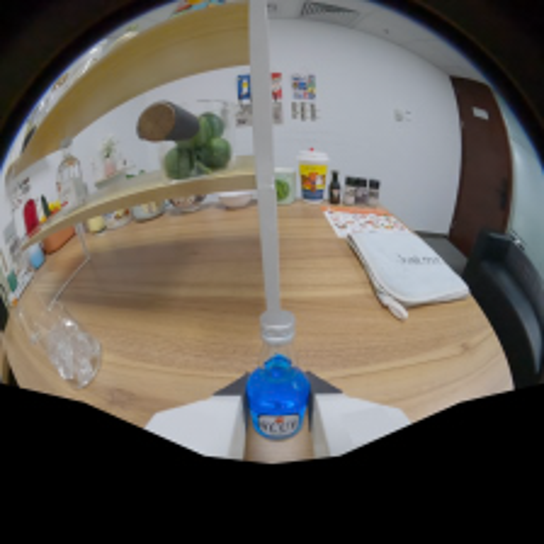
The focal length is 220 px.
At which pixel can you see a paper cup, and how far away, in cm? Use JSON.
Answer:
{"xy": [314, 176], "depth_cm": 51.0}

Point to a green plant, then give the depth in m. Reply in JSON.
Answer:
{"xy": [200, 139], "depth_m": 0.109}

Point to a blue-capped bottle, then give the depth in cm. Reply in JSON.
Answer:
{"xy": [278, 406], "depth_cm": 8.9}

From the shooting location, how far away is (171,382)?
0.550ft

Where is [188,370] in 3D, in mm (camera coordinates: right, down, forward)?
(-82, 95, 181)

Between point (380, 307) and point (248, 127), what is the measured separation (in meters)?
1.863

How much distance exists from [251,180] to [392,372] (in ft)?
0.679

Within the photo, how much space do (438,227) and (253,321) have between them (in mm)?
2820

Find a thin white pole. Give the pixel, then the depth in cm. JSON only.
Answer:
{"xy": [263, 159], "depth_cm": 11.2}

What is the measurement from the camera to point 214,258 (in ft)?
1.137

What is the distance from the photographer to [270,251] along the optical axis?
0.491ft

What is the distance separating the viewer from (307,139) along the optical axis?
5.170 feet

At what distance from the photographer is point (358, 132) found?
4.896ft

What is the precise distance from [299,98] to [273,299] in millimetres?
1938

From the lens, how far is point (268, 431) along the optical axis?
9.5cm

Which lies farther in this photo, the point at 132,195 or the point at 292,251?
the point at 292,251

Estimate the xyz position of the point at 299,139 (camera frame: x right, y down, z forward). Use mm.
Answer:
(243, -1172, 1580)

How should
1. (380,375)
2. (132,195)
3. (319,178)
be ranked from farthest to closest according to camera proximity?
(319,178)
(380,375)
(132,195)

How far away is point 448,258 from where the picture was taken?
5.525 feet

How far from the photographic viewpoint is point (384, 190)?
1812mm

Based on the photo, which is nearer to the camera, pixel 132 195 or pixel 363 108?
pixel 132 195
